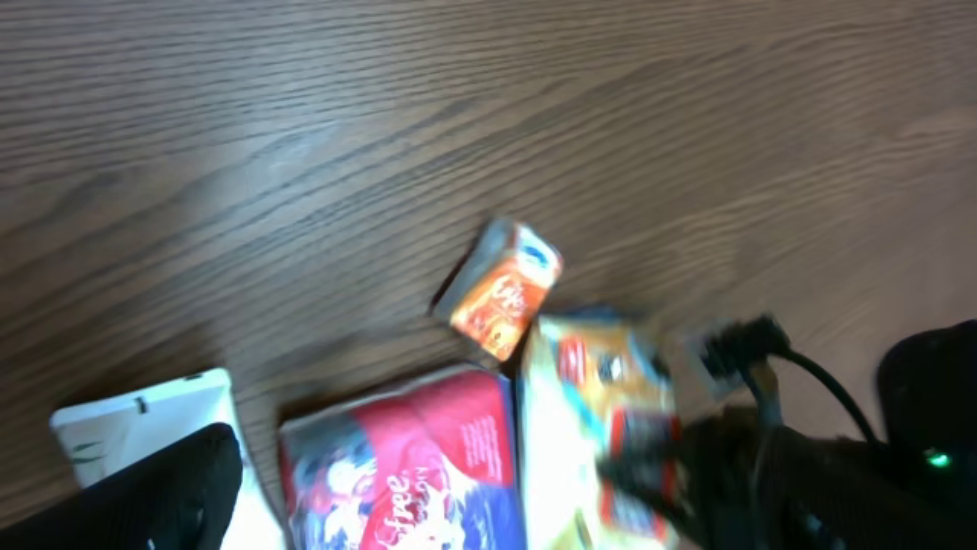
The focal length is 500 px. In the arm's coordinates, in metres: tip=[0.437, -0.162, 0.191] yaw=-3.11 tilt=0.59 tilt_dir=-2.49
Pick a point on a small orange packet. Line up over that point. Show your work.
Small orange packet: at (490, 303)
Going straight down, the gripper lands at: (313, 297)
Error right in the image ≈ 0.096 m
Error up in the image ≈ -0.007 m
Image right, in the arm's axes = (cos(yaw), sin(yaw)) = (cos(-3.11), sin(-3.11)) = (-1.000, -0.032)
Image up, in the arm's axes = (-sin(yaw), cos(yaw)) = (0.032, -1.000)
Move = error right × image right + error up × image up = 0.096 × (-1.000, -0.032) + (-0.007) × (0.032, -1.000) = (-0.096, 0.004) m
Goal = tip + move = (0.437, -0.162) + (-0.096, 0.004) = (0.341, -0.158) m
Length of the move = √((-0.096)² + 0.004²) = 0.096 m
Already lined up (within 0.02 m)? 0.096 ≥ 0.02, so no
